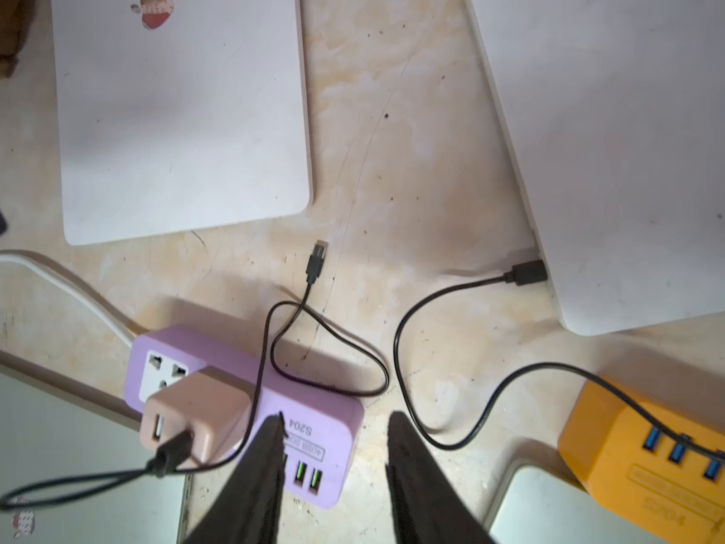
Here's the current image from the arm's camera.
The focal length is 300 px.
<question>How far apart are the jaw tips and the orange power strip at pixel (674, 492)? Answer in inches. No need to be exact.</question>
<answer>roughly 6 in</answer>
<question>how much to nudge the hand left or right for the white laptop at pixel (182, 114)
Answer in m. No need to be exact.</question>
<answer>0.11 m left</answer>
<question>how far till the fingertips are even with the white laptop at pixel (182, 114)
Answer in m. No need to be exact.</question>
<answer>roughly 0.17 m</answer>
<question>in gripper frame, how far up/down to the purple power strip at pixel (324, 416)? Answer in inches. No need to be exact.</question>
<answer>2 in down</answer>
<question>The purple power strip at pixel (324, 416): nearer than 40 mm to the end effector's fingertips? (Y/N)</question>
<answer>N</answer>
